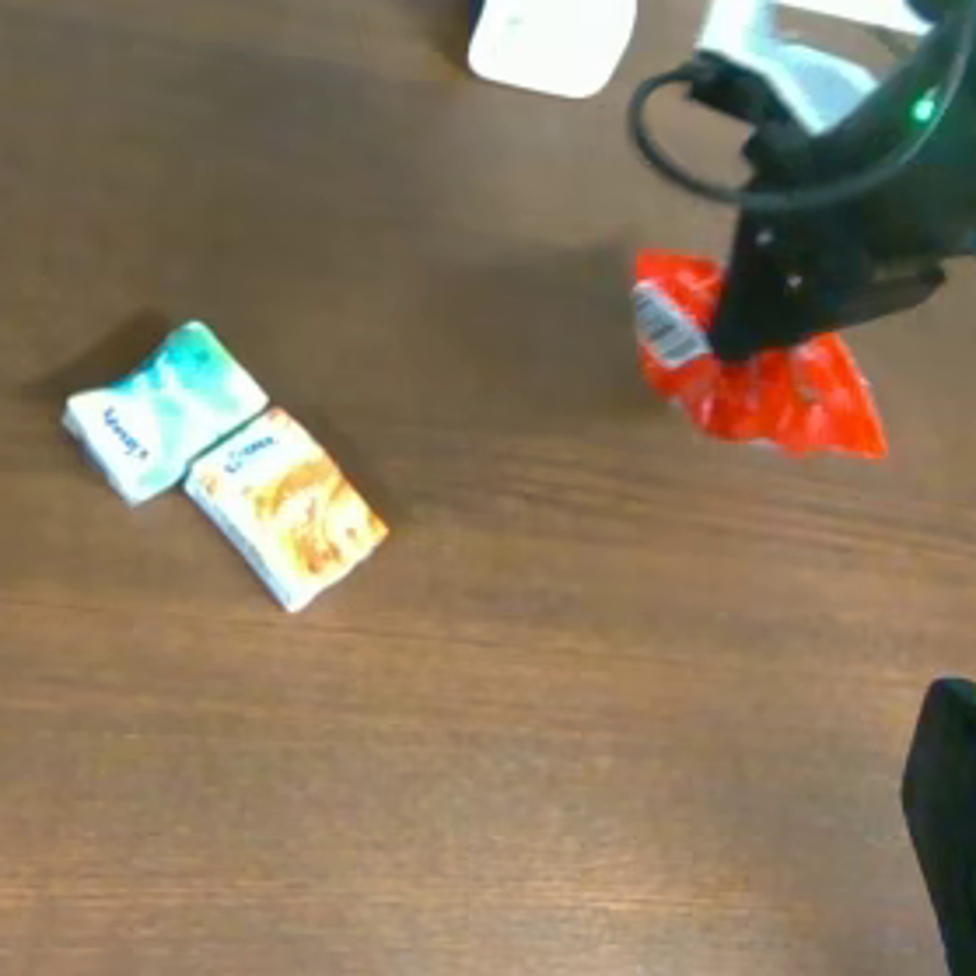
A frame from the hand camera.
Which direction, right or left, would a robot push the red bag @ (788, 400) to get it to the yellow chip bag @ (267, 484)?
A: right
B: left
B
In terms of width, is the yellow chip bag @ (267, 484) larger than 0.88 inches?
A: No
B: Yes
B
